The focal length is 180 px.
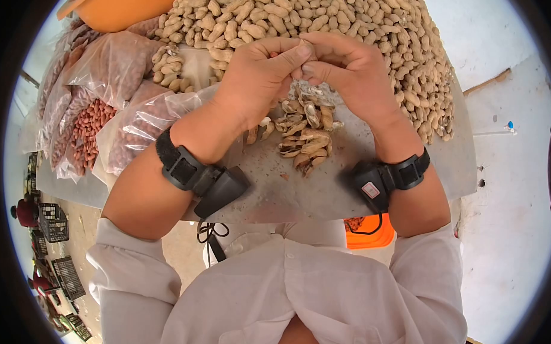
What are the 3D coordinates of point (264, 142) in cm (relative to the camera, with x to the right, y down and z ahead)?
(-1.5, -3.9, 24.2)

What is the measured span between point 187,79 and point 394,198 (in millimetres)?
339

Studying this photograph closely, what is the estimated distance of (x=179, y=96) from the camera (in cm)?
19.5

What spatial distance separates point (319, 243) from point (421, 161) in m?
0.36

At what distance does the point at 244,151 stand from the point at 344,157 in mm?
138

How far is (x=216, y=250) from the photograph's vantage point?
0.45 m

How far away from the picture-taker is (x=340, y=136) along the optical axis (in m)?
0.25

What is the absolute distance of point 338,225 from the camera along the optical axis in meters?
0.50

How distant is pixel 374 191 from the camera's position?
0.20 meters

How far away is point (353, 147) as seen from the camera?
245 millimetres

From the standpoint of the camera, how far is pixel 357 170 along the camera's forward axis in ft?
0.67

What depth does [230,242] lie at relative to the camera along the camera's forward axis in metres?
0.45

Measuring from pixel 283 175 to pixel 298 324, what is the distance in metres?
0.18

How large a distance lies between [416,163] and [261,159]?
19.2 centimetres

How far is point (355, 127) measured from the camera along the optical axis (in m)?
0.25

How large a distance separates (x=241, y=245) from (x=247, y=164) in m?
0.29

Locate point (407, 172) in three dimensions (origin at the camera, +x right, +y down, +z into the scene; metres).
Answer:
(0.149, 0.001, 0.169)

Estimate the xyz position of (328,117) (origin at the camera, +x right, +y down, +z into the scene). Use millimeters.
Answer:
(69, -70, 223)
